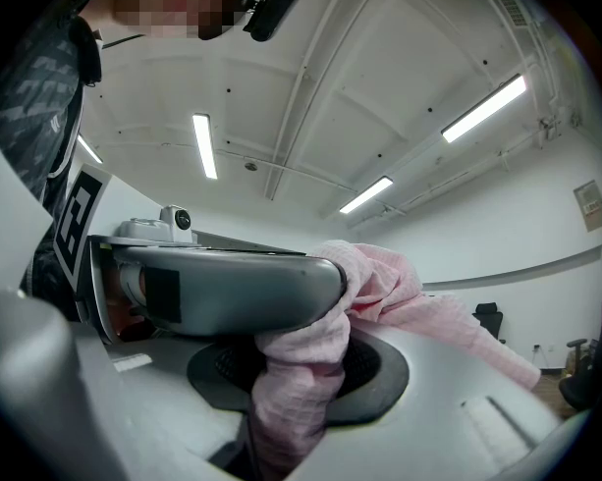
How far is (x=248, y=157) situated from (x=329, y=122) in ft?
4.22

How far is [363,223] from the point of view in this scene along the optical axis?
3.90m

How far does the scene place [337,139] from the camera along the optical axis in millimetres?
2070

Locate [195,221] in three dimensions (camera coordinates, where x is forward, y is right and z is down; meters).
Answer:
(3.007, -2.436, -0.446)

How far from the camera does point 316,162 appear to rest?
258.5cm

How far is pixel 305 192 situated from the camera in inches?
137.20

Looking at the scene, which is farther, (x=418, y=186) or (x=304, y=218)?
(x=304, y=218)

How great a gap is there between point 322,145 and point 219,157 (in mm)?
2086

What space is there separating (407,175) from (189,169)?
4798mm

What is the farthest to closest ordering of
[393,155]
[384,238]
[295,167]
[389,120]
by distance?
[384,238] → [295,167] → [393,155] → [389,120]

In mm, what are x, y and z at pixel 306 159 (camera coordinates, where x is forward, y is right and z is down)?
(2540, 113, -1491)

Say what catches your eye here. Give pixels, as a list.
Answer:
- pink cloth (301, 388)

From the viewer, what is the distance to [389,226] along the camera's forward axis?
341.6 cm

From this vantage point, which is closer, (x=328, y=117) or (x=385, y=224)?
(x=328, y=117)

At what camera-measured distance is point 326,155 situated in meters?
2.40

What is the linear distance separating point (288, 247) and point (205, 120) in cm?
295.5

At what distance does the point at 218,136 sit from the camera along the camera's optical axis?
86.05 inches

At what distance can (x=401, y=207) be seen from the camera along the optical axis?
2830 millimetres
